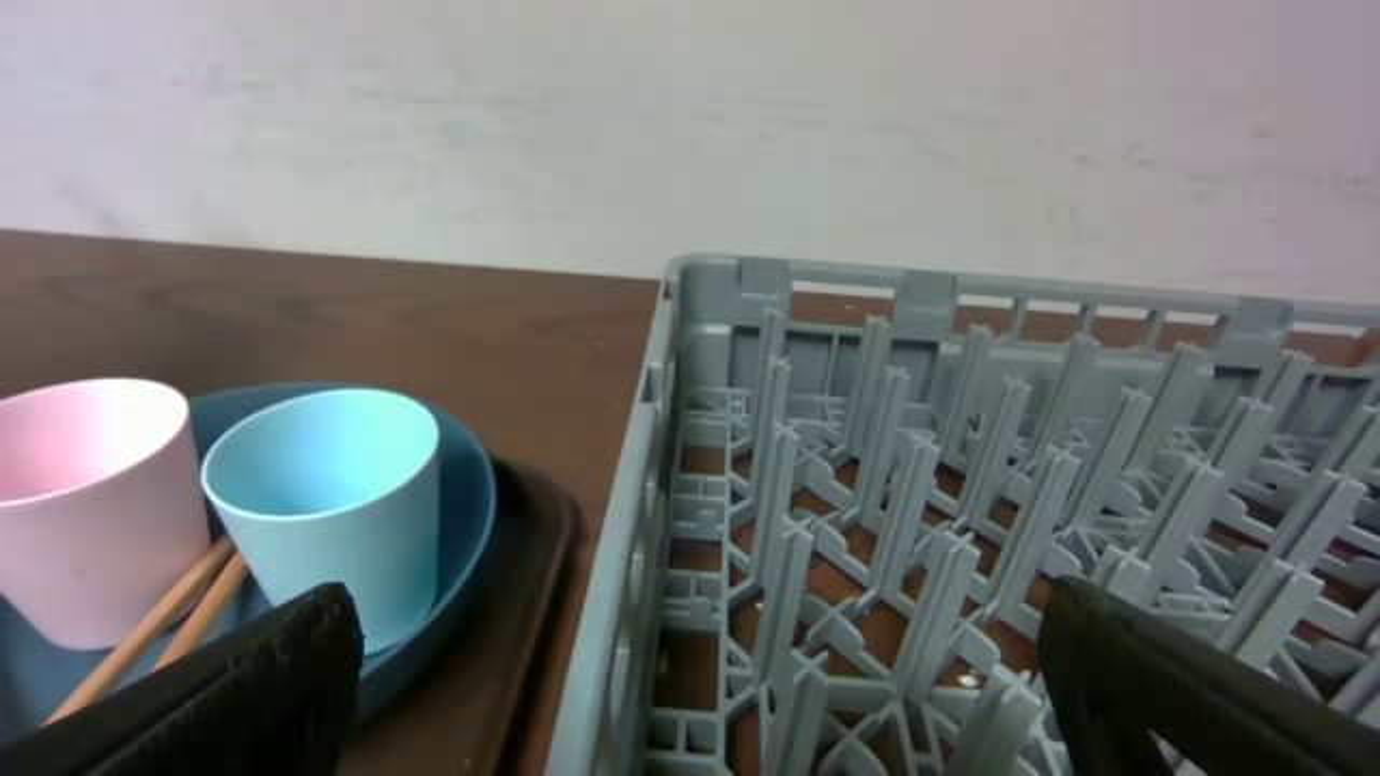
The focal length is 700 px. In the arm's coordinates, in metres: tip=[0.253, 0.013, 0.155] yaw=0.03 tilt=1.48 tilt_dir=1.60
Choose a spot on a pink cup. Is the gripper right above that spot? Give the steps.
Pink cup: pixel (102, 507)
Spot straight below the gripper: below the image
Offset right in the image ≈ -0.189 m
Offset up in the image ≈ 0.111 m
Image right, in the arm's axes = (cos(yaw), sin(yaw)) = (cos(0.03), sin(0.03)) = (1.000, 0.030)
Image up, in the arm's axes = (-sin(yaw), cos(yaw)) = (-0.030, 1.000)
Move = offset right · image right + offset up · image up = -0.189 · (1.000, 0.030) + 0.111 · (-0.030, 1.000) = (-0.192, 0.105) m
Target = tip + move = (0.253, 0.013) + (-0.192, 0.105) = (0.061, 0.118) m
Length of the move = √((-0.192)² + 0.105²) = 0.219 m
Lined up (within 0.02 m)? 0.219 ≥ 0.02, so no
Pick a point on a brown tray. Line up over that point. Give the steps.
Brown tray: pixel (438, 733)
Spot straight below the gripper: below the image
Offset right in the image ≈ -0.082 m
Offset up in the image ≈ 0.087 m
Image right, in the arm's axes = (cos(yaw), sin(yaw)) = (cos(0.03), sin(0.03)) = (1.000, 0.030)
Image up, in the arm's axes = (-sin(yaw), cos(yaw)) = (-0.030, 1.000)
Move = offset right · image right + offset up · image up = -0.082 · (1.000, 0.030) + 0.087 · (-0.030, 1.000) = (-0.085, 0.085) m
Target = tip + move = (0.253, 0.013) + (-0.085, 0.085) = (0.168, 0.098) m
Length of the move = √((-0.085)² + 0.085²) = 0.120 m
Lined up already (within 0.02 m)? 0.120 ≥ 0.02, so no
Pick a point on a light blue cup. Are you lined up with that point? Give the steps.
Light blue cup: pixel (318, 473)
Spot straight below the gripper: below the image
Offset right in the image ≈ -0.144 m
Offset up in the image ≈ 0.158 m
Image right, in the arm's axes = (cos(yaw), sin(yaw)) = (cos(0.03), sin(0.03)) = (1.000, 0.030)
Image up, in the arm's axes = (-sin(yaw), cos(yaw)) = (-0.030, 1.000)
Move = offset right · image right + offset up · image up = -0.144 · (1.000, 0.030) + 0.158 · (-0.030, 1.000) = (-0.149, 0.154) m
Target = tip + move = (0.253, 0.013) + (-0.149, 0.154) = (0.104, 0.167) m
Length of the move = √((-0.149)² + 0.154²) = 0.214 m
Lined up (within 0.02 m)? 0.214 ≥ 0.02, so no
